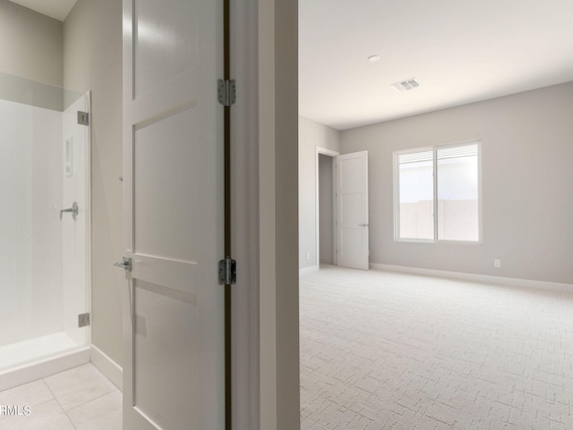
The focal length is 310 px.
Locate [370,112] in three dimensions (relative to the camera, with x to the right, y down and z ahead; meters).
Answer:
(1.52, -1.87, 5.60)

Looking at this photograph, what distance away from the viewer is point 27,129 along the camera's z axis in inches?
99.6

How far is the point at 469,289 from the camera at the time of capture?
4.55m

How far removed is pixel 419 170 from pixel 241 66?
5534 millimetres

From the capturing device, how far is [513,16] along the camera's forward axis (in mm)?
2893

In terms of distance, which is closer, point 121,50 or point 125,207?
point 125,207

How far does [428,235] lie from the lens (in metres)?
5.70

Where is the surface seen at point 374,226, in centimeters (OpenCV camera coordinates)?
(179, 23, 631)

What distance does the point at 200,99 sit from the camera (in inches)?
42.8

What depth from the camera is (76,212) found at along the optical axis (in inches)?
98.4

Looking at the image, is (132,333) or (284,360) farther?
(132,333)

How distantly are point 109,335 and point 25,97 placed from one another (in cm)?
208

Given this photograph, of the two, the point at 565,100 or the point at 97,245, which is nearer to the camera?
the point at 97,245

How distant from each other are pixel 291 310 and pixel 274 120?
0.71 m

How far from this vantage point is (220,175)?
104 cm

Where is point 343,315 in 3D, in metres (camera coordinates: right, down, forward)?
(0.64, 1.12, 3.42)

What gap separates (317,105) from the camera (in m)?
5.25

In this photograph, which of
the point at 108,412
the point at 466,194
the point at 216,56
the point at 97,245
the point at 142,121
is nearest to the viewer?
the point at 216,56

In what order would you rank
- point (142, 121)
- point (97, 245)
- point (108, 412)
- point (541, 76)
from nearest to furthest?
point (142, 121), point (108, 412), point (97, 245), point (541, 76)

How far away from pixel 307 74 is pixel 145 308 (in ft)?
12.1

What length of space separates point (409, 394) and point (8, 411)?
2359mm

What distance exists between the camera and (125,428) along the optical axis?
153 cm

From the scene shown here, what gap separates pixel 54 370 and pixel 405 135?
6040 millimetres
